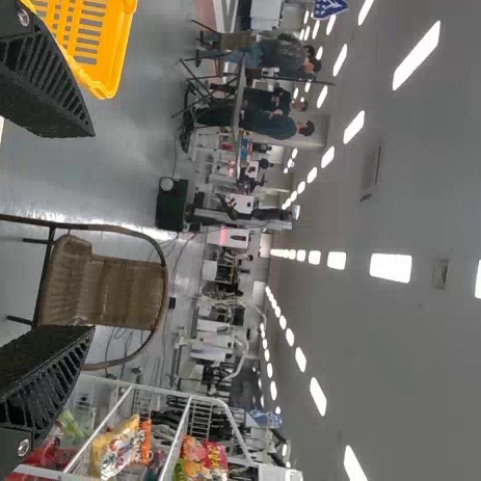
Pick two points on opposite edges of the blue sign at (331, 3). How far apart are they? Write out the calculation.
Real size ≈ 43.5 cm
Endpoints: (315, 3), (346, 3)
Size in pixels = 346 − 315 = 31 px
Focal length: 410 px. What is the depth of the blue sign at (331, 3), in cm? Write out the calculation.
Distance = focal length × real size / size in pixels = 410 × 43.5 / 31 = 575.3 cm
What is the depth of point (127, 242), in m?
3.717
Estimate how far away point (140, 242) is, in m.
4.175
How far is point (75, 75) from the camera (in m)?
0.408
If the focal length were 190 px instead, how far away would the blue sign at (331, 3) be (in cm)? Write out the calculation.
Distance = focal length × real size / size in pixels = 190 × 43.5 / 31 = 266.6 cm
